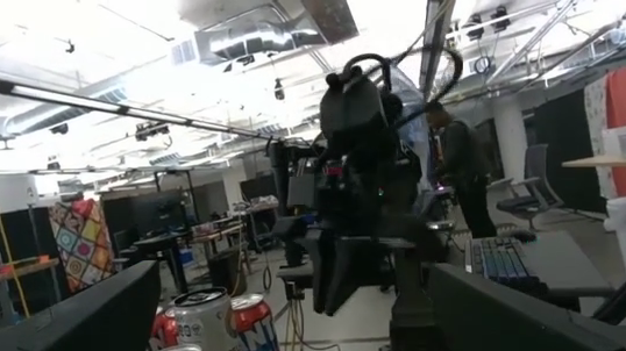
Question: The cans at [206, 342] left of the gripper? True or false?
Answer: true

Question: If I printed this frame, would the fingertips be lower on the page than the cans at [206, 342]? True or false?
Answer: false

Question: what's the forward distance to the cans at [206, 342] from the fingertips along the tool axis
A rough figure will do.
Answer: 0.19 meters

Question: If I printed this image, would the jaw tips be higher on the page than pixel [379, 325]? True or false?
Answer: true

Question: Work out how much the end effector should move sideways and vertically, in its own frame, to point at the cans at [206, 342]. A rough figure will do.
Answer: 0.06 meters to the left, then 0.18 meters down

